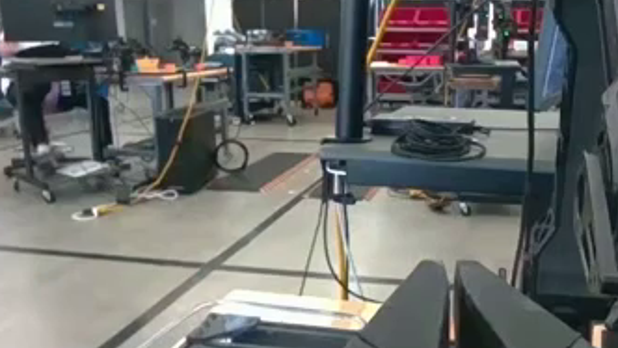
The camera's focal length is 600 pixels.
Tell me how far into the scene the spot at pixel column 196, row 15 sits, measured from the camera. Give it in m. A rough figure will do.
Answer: about 5.8 meters
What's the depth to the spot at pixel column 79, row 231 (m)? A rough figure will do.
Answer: about 3.6 meters
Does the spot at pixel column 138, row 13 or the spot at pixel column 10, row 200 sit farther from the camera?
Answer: the spot at pixel column 138, row 13
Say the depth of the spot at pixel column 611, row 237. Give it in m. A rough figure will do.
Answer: about 0.2 meters
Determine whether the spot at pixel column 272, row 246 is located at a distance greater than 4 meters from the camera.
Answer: no
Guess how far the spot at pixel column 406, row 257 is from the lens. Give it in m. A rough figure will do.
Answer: about 3.1 meters
